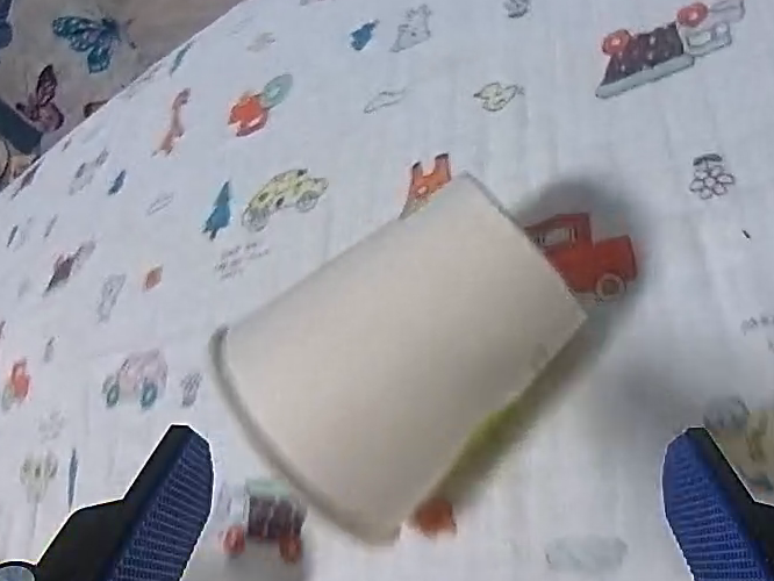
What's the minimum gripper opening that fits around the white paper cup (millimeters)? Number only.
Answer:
80
